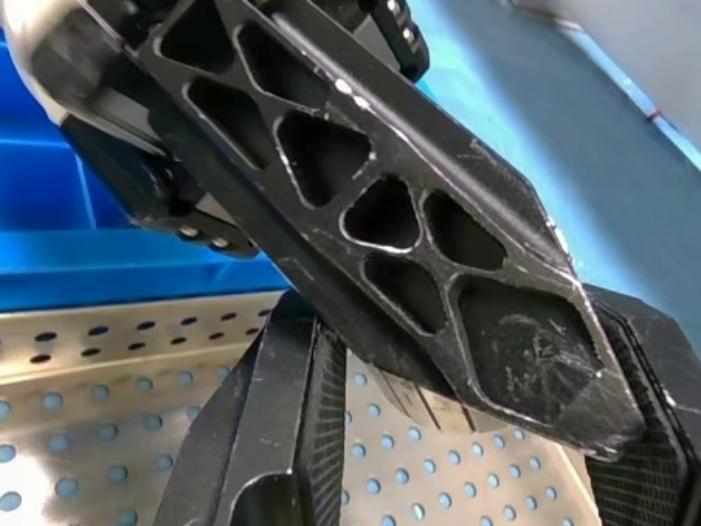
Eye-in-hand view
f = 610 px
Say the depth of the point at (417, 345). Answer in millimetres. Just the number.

71

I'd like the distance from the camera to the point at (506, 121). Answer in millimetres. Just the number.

485

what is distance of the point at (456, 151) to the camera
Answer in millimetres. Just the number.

70

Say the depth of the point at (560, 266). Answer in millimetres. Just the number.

67

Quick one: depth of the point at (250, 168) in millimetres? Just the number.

77

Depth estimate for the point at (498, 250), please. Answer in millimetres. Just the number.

68

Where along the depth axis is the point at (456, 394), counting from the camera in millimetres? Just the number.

69

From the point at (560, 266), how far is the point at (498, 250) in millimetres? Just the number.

7

